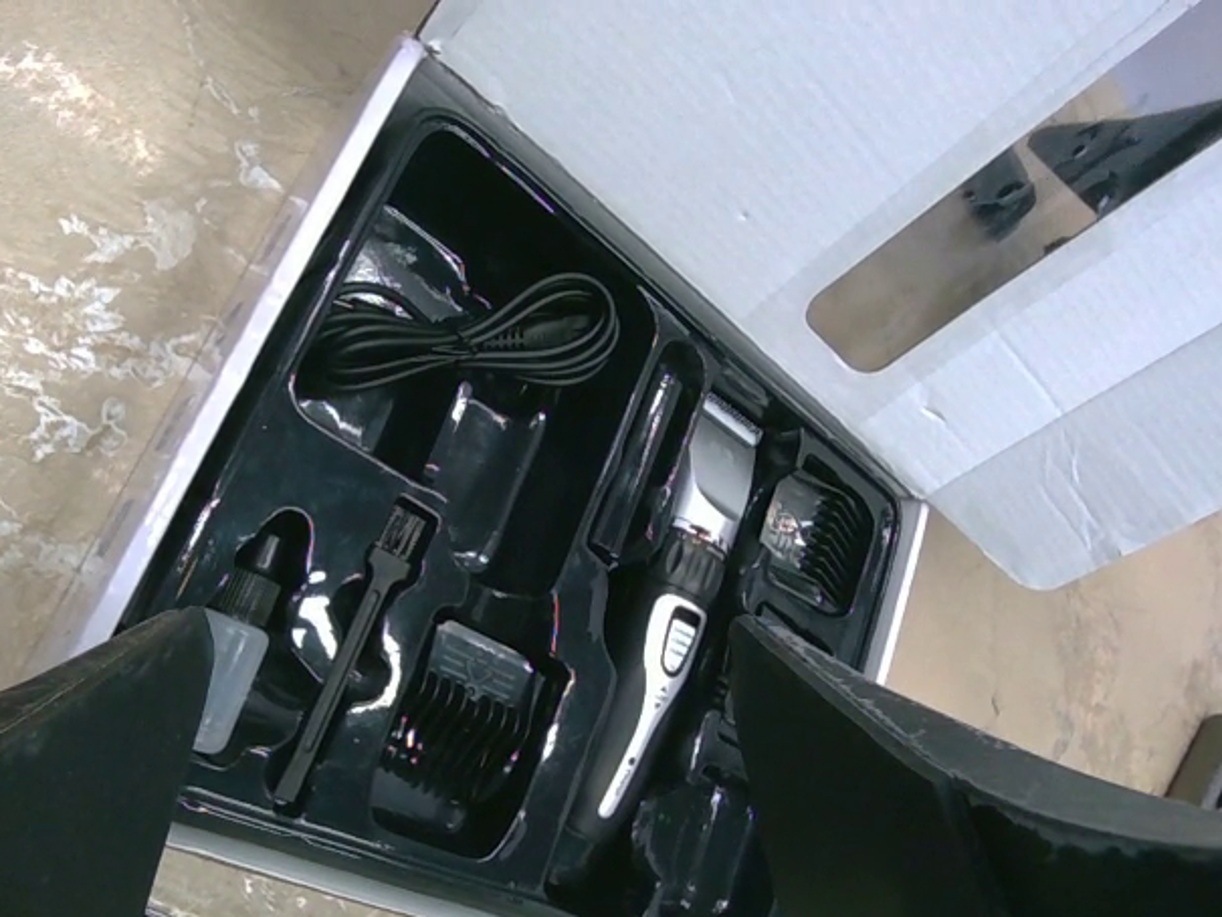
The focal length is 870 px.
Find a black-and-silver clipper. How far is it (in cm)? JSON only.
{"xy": [716, 465], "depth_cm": 31.3}
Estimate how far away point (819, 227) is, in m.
0.269
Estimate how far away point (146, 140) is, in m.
0.248
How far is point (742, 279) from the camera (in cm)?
28.2
